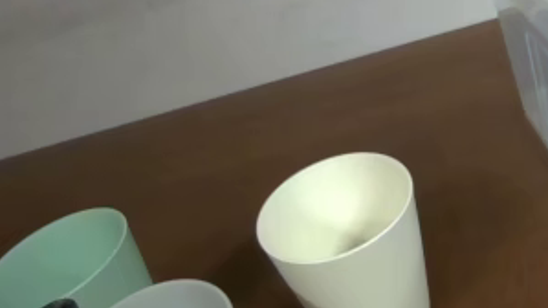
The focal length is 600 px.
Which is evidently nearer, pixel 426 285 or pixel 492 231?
pixel 426 285

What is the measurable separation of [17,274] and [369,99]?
1.025 feet

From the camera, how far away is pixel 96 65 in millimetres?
653

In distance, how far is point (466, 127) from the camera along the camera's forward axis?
1.458 feet

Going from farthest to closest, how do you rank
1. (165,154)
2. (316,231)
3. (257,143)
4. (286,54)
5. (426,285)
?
1. (286,54)
2. (165,154)
3. (257,143)
4. (316,231)
5. (426,285)

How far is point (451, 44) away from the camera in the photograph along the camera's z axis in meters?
0.57

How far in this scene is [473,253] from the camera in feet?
1.10

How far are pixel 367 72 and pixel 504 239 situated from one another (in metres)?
0.28

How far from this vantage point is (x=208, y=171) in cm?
53.2

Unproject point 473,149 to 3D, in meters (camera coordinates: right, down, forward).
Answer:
(0.145, -0.003, 0.417)

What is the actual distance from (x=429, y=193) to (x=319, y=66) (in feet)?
0.89

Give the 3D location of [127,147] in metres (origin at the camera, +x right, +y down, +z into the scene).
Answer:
(-0.143, -0.008, 0.632)

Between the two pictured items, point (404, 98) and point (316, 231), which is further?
point (404, 98)

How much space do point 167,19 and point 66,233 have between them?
1.035 feet

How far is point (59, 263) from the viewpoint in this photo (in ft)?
1.20

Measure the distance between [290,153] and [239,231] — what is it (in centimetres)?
9.7

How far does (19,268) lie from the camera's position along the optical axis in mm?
351

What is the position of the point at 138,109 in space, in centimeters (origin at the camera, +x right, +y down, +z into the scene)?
(-14.3, -5.0, 67.7)

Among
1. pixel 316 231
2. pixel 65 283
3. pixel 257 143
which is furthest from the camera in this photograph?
pixel 257 143

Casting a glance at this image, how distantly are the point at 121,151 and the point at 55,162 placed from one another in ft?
0.27

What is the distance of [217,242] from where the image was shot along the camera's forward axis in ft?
1.44

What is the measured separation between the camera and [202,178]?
0.52 m

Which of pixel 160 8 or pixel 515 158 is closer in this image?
pixel 515 158
